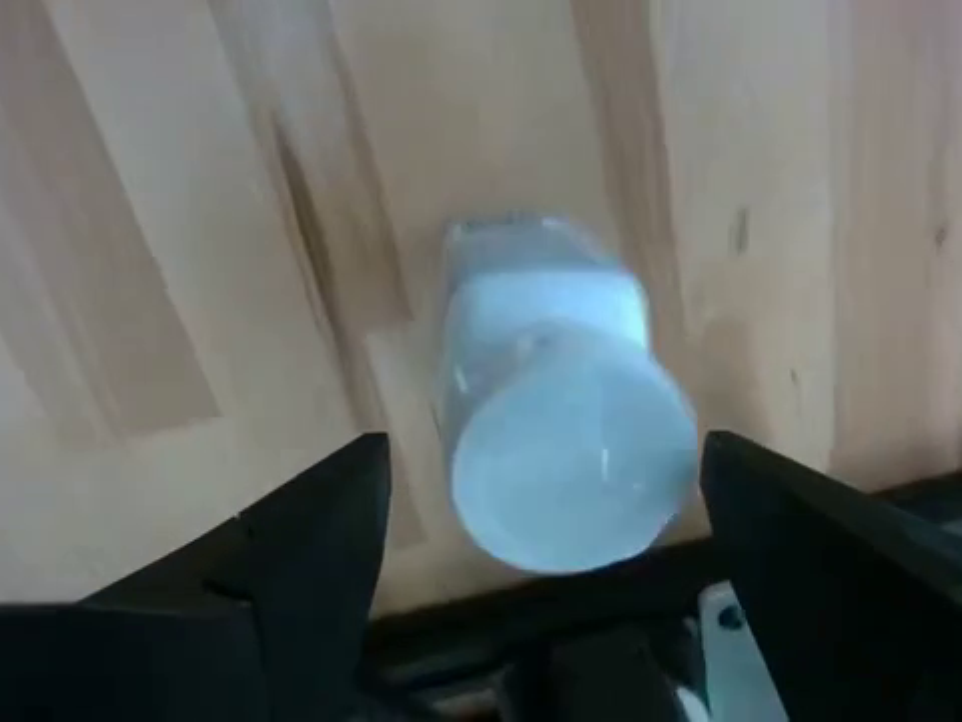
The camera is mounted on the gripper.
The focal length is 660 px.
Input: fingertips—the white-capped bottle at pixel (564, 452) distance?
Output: 1.7 cm.
